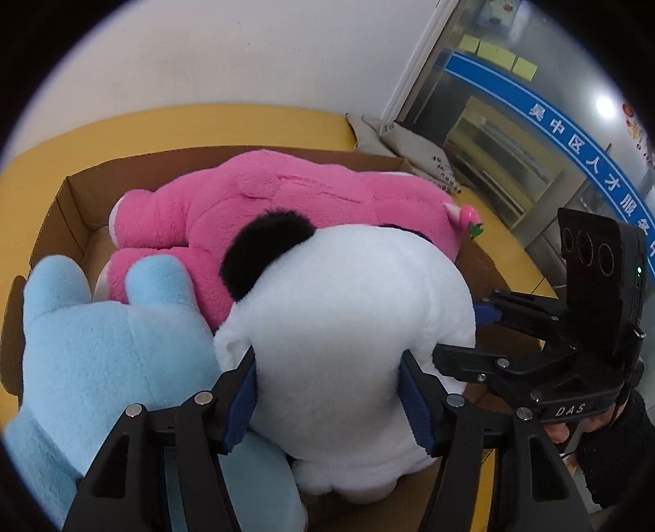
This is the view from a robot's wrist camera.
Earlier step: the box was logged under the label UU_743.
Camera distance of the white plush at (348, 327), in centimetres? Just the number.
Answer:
10.0
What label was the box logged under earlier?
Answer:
The box was logged under the label UU_743.
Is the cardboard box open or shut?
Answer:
The cardboard box is open.
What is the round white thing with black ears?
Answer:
It is a plush toy that looks like a panda.
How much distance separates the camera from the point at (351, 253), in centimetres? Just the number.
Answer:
11.0
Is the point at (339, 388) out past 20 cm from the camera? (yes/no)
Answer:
no
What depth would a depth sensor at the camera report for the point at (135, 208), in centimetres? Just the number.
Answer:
16.4
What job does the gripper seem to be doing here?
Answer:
picking up or placing stuffed toys
